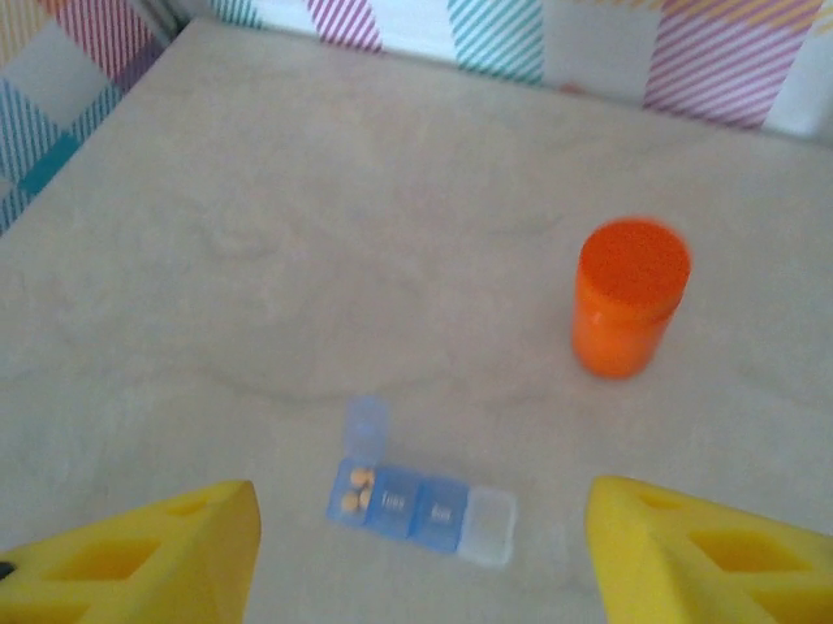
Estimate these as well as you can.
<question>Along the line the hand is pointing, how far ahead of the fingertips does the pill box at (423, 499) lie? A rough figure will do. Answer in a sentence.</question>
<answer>The remaining forward travel before the fingers are even with the pill box is 0.16 m.</answer>
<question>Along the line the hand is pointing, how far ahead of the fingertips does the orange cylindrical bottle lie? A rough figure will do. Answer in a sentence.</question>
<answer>The remaining forward travel before the fingers are even with the orange cylindrical bottle is 0.15 m.</answer>
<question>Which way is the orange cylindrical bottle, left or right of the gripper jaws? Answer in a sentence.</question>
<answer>Relative to the gripper, the orange cylindrical bottle is on the right.</answer>
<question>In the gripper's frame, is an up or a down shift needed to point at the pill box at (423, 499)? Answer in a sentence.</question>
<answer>In the end effector's frame, the vertical direction toward the pill box at (423, 499) is down.</answer>
